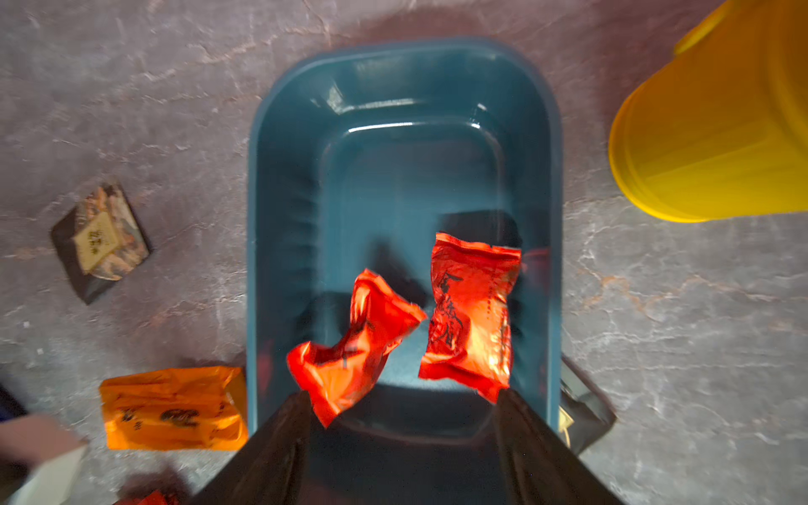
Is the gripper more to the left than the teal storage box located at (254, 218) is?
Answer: No
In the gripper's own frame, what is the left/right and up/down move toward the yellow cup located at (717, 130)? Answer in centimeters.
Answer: In the end effector's frame, pointing the fingers straight at the yellow cup located at (717, 130) calls for a shift of 12.8 centimeters right and 7.6 centimeters up.
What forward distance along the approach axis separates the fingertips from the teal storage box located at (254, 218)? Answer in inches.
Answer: To be level with the teal storage box located at (254, 218), the gripper must still advance 3.4 inches.
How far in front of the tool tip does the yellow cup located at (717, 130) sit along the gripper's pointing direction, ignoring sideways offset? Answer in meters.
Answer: Measured along the approach axis, the fingertips are short of the yellow cup located at (717, 130) by 0.060 meters.
